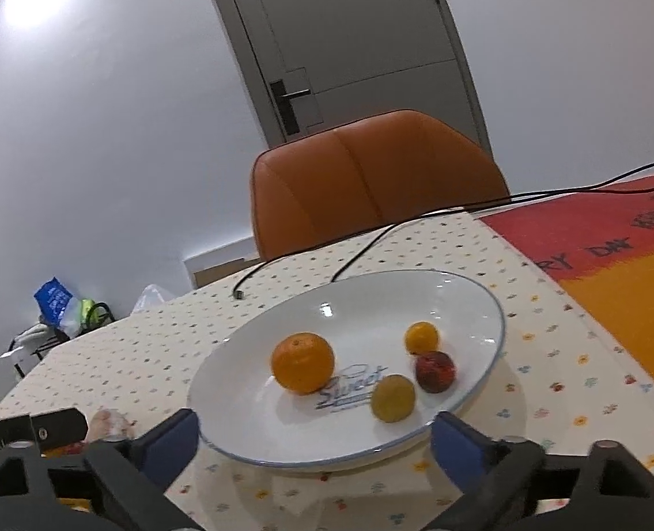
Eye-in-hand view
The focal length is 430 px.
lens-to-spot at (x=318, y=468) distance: 17.6cm
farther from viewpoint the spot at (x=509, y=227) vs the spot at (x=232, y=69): The spot at (x=232, y=69)
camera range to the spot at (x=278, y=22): 153.8cm
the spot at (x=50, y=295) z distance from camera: 169.9cm
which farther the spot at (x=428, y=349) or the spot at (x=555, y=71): The spot at (x=555, y=71)
